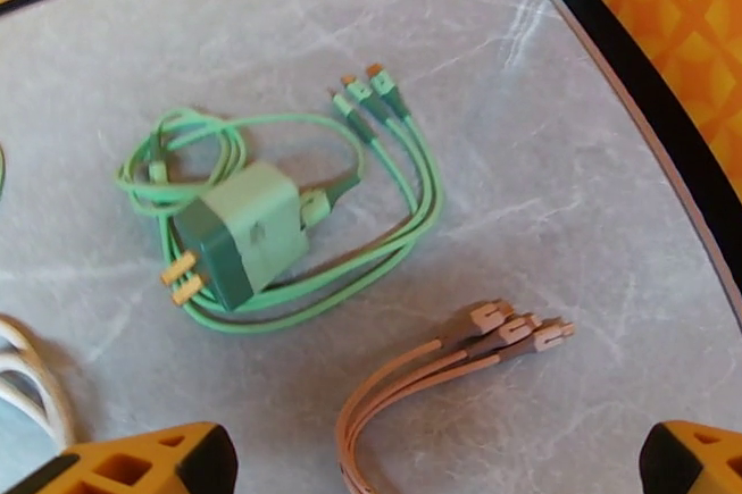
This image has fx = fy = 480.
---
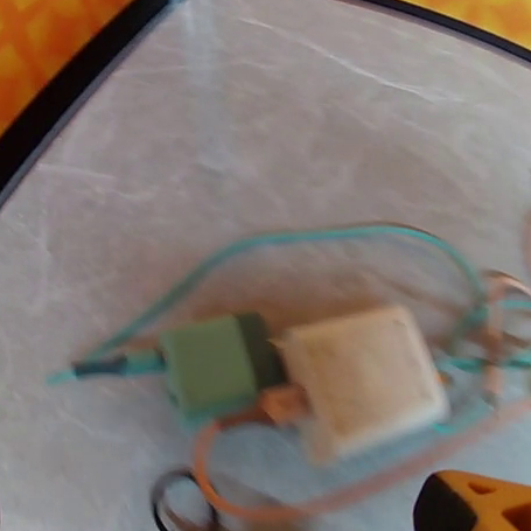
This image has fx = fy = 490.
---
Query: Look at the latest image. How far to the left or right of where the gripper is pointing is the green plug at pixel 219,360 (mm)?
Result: 7 mm to the right.
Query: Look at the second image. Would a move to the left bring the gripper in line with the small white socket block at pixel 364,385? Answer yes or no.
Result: No
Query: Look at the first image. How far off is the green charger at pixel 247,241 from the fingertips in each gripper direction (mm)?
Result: Move the gripper 69 mm to the left, 1 mm up and 76 mm forward.
